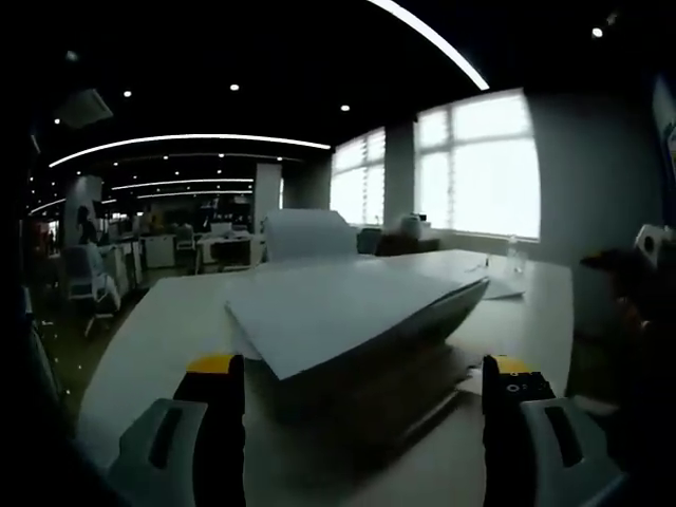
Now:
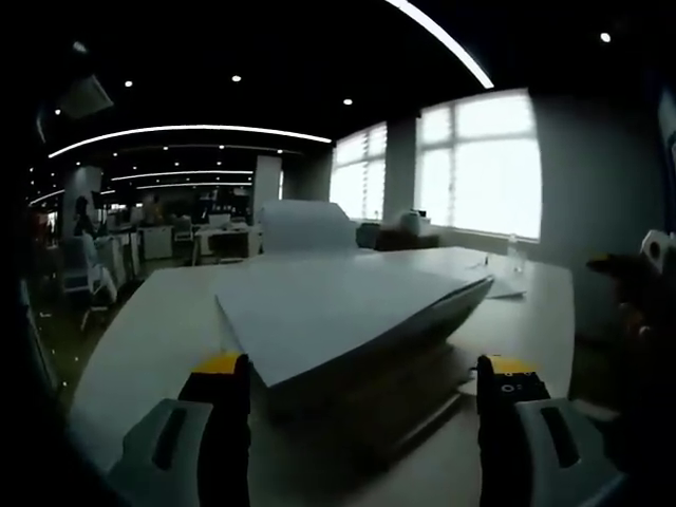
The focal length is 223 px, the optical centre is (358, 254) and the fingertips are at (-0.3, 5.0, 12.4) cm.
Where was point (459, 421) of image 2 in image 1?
[458, 419]
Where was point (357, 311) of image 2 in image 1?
[359, 312]
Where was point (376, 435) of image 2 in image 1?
[377, 432]
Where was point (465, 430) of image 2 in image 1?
[464, 428]
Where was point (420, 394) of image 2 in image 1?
[418, 392]
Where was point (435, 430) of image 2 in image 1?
[432, 428]
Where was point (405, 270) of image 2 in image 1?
[405, 274]
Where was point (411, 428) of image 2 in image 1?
[409, 425]
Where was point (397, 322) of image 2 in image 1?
[395, 323]
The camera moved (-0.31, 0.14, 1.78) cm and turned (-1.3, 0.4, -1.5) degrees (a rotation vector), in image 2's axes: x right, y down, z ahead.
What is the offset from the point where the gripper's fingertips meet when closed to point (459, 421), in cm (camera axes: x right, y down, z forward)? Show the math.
Same point in image 1: (458, 419)
Lens distortion: too large to triangulate
Estimated depth ≈ 19.8 cm
Right of the camera ≈ 12.7 cm
Down from the camera ≈ 20.9 cm
From the fingertips = (right, down, depth) - fingertips = (12.7, 20.9, 19.8) - (-0.3, 5.0, 12.4) = (13.0, 15.9, 7.4) cm
Between the fingers? no
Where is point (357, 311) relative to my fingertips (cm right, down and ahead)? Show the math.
Same point in image 1: (359, 312)
Lens distortion: small
Without the rotation = (359, 312) rotated by (1.3, -0.4, 1.5) degrees = (356, 307)
Shift in y = 307 - 311 = -4 px, too small to triangulate
Estimated depth ≈ 20.3 cm
Right of the camera = (x - centre x) × depth / focal length = (357 - 358) × 20.3 / 223 = -0.1 cm
Down from the camera = (y - centre y) × depth / focal length = (311 - 254) × 20.3 / 223 = 5.2 cm
From the fingertips = (right, down, depth) - fingertips = (-0.1, 5.2, 20.3) - (-0.3, 5.0, 12.4) = (0.2, 0.2, 7.9) cm
Between the fingers? no
